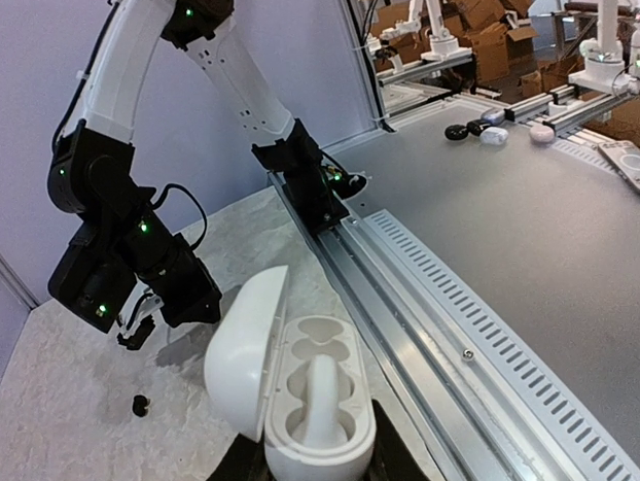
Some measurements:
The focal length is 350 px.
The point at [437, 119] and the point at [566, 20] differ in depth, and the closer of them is the point at [437, 119].
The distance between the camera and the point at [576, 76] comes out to 648 millimeters.
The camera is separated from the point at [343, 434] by 66 millimeters.
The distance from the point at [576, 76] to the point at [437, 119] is 405 millimeters.
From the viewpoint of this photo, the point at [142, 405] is 353 millimeters away.
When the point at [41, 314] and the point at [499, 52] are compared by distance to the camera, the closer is the point at [41, 314].
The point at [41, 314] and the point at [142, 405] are 519 millimeters apart.
